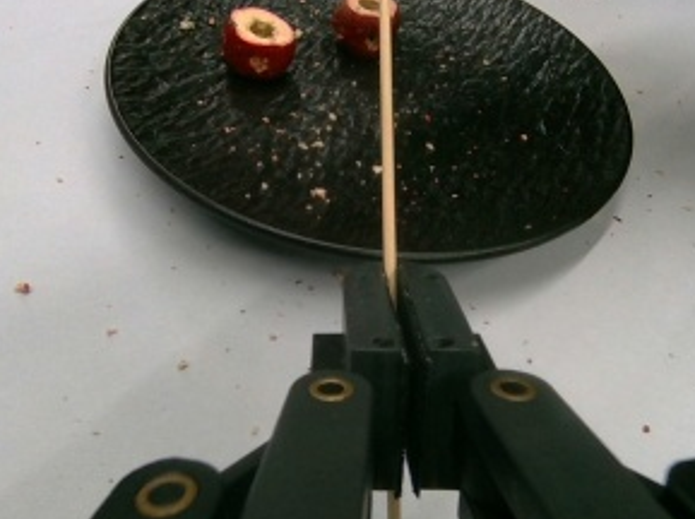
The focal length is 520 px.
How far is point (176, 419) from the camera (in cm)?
13.9
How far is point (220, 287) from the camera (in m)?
0.166
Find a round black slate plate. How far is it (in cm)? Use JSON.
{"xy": [513, 138], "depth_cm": 21.1}
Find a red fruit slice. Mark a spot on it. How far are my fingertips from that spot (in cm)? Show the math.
Where the fingertips would meet: pixel (379, 311), depth ≈ 11.4 cm
Red fruit slice: pixel (258, 49), depth ≈ 20.5 cm
Forward = object depth - fingertip depth = 20.5 - 11.4 = 9.1 cm
Right of the fingertips ≈ -4.0 cm
Down from the fingertips ≈ -9.7 cm
Distance = √(forward² + right² + down²) = √(9.1² + (-4.0)² + (-9.7)²) = 13.9 cm
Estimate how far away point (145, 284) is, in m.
0.163
